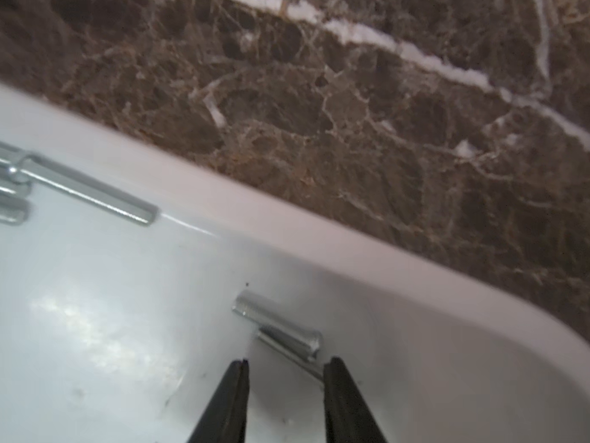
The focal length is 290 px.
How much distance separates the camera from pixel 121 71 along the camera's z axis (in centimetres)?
9.4

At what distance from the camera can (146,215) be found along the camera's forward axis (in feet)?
0.308

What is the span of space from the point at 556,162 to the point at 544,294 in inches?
1.95

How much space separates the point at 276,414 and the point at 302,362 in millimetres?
20

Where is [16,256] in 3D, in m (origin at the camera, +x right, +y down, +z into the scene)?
(-0.092, 0.011, 0.090)

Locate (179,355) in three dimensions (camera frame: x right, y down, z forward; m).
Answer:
(-0.040, 0.044, 0.100)

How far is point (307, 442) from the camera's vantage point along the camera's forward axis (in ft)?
0.354

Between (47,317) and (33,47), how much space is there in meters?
0.084

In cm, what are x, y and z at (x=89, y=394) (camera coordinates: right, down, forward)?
(-7.1, 5.5, 9.7)

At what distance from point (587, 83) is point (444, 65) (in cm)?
6.0

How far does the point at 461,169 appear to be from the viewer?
0.113 metres

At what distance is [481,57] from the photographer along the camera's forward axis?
112 millimetres

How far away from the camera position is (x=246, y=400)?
0.092m

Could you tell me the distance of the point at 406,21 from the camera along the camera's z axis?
0.350 ft

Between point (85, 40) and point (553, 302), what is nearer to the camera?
point (85, 40)

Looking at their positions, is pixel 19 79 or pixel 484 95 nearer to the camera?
pixel 19 79

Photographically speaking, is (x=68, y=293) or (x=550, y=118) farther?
(x=550, y=118)

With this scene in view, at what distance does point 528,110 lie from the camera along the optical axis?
0.115 meters

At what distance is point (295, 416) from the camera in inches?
4.21

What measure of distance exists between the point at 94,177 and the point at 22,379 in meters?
0.068

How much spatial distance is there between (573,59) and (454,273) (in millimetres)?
91
